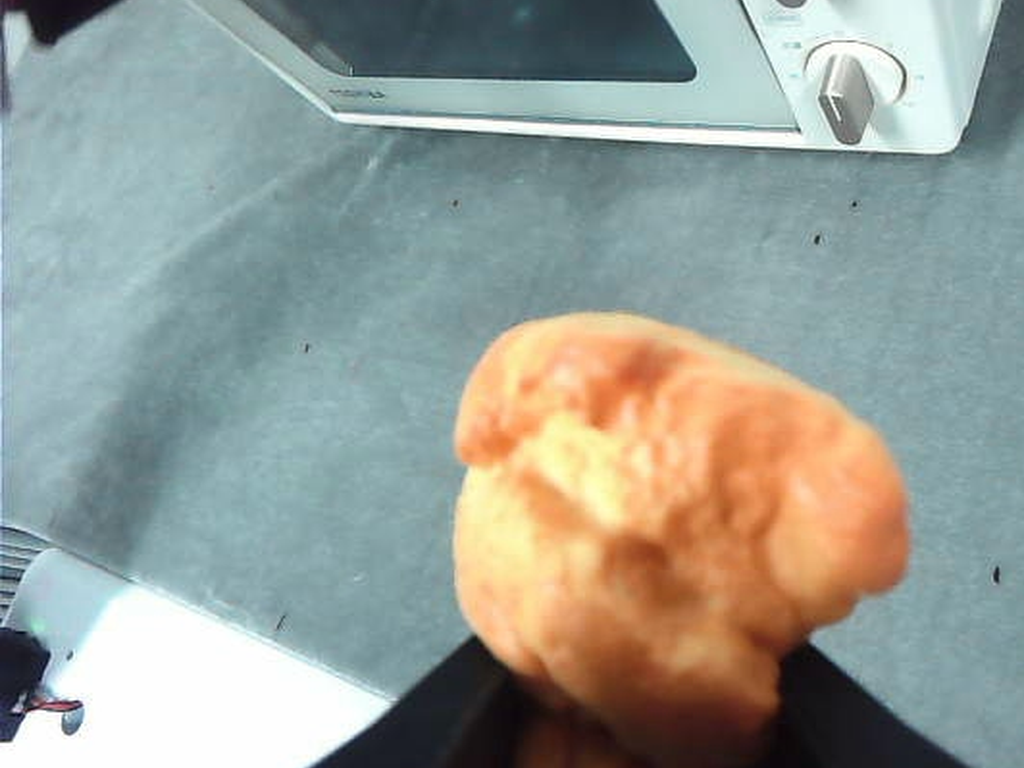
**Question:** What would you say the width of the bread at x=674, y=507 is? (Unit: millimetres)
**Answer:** I'd estimate 44 mm.

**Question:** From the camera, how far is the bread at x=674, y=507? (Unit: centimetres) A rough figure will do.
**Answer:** Looks like 8 cm.

